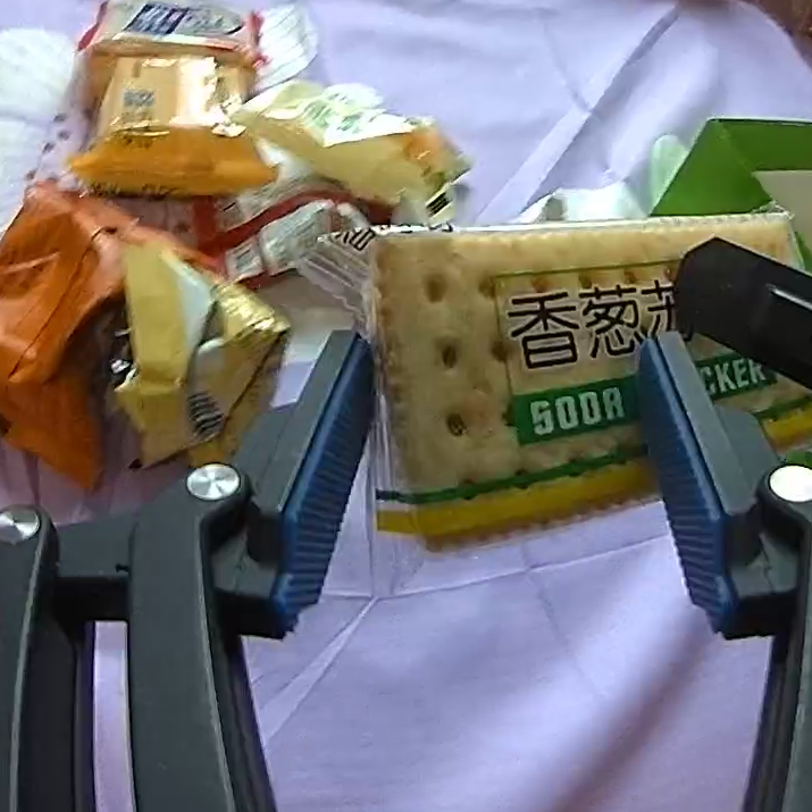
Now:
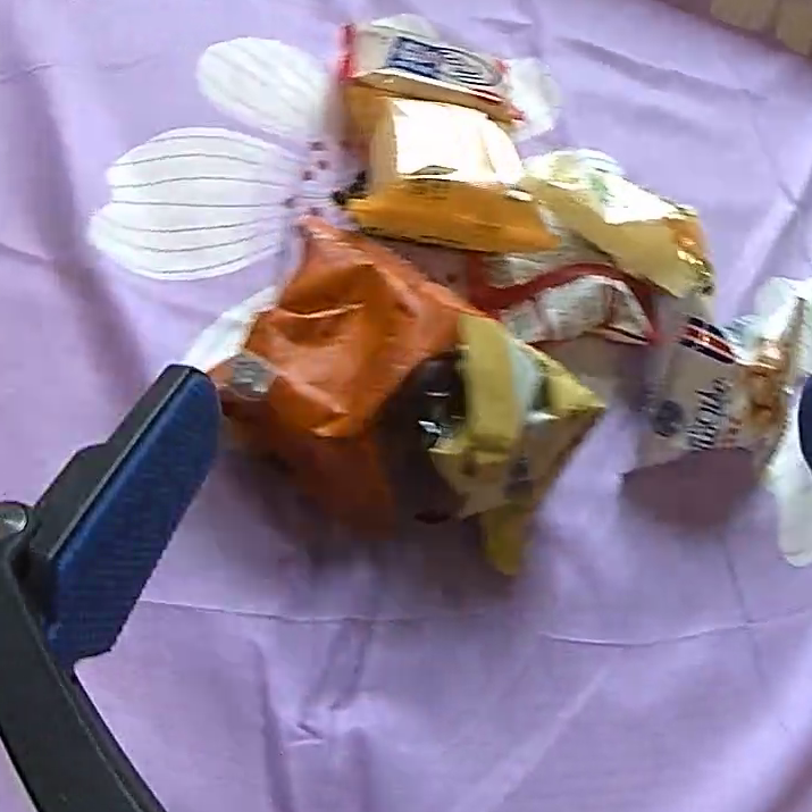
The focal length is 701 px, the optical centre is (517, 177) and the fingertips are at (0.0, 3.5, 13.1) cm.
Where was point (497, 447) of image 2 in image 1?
[163, 377]
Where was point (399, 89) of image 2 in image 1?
[131, 50]
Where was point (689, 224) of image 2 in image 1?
[420, 135]
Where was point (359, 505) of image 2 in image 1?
[65, 455]
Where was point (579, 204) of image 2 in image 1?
[295, 132]
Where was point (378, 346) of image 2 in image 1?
[68, 291]
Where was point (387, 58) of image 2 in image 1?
[127, 24]
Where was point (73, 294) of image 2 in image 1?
out of view
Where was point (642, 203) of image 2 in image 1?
[373, 124]
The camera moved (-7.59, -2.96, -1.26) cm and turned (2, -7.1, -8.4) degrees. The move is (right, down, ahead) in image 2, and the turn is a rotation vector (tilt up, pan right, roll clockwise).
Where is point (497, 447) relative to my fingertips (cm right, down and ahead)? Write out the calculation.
Same point in image 1: (163, 377)
Lens distortion: too large to triangulate
Depth ≈ 18.9 cm
Right of the camera ≈ -0.5 cm
Down from the camera ≈ 7.7 cm
From the fingertips = (right, down, depth) - fingertips = (-0.5, 7.7, 18.9) - (0.0, 3.5, 13.1) = (-0.5, 4.2, 5.8) cm
Is that point where the fingertips would close? no
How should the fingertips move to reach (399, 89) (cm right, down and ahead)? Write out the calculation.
Same point in image 1: (131, 50)
Lens distortion: too large to triangulate
Depth ≈ 31.5 cm
Right of the camera = (x - centre x) · depth / focal length = (399 - 517) · 31.5 / 701 = -5.3 cm
Down from the camera = (y - centre y) · depth / focal length = (89 - 177) · 31.5 / 701 = -4.0 cm
From the fingertips = (right, down, depth) - fingertips = (-5.3, -4.0, 31.5) - (0.0, 3.5, 13.1) = (-5.3, -7.5, 18.4) cm
Is that point where the fingertips would close? no
